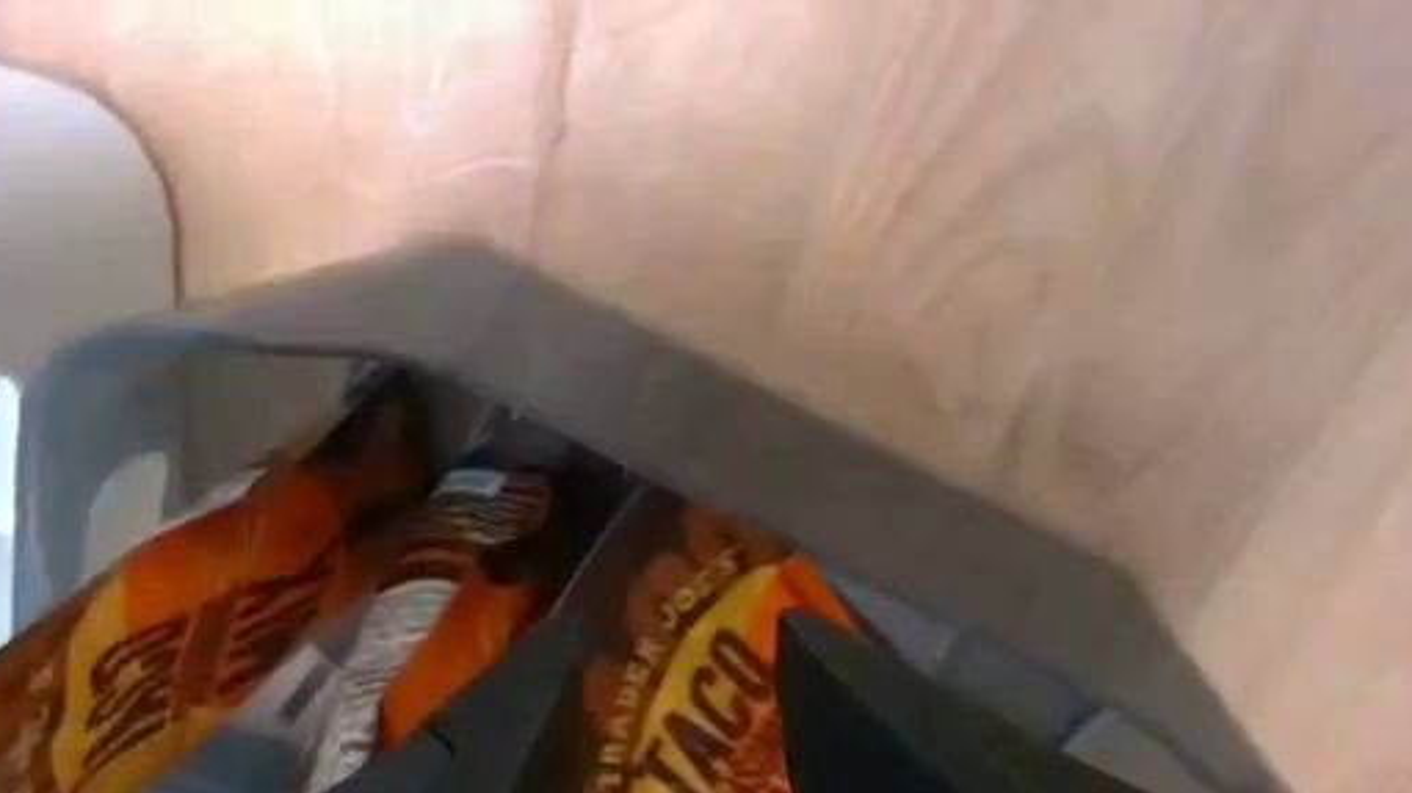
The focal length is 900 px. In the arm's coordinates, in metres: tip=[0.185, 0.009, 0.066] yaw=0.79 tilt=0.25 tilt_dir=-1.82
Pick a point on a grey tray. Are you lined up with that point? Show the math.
Grey tray: at (612, 390)
Where the gripper would land: (728, 424)
Error right in the picture: about -0.016 m
Error up in the picture: about 0.019 m
Picture right, in the arm's axes = (cos(yaw), sin(yaw)) = (cos(0.79), sin(0.79)) = (0.704, 0.710)
Picture up, in the arm's axes = (-sin(yaw), cos(yaw)) = (-0.710, 0.704)
Move = error right * picture right + error up * picture up = -0.016 * (0.704, 0.710) + 0.019 * (-0.710, 0.704) = (-0.025, 0.002) m
New position = tip + move = (0.185, 0.009) + (-0.025, 0.002) = (0.160, 0.011) m
Distance to move = sqrt((-0.025)^2 + 0.002^2) = 0.025 m
Lined up (within 0.02 m)? 0.025 >= 0.02, so no
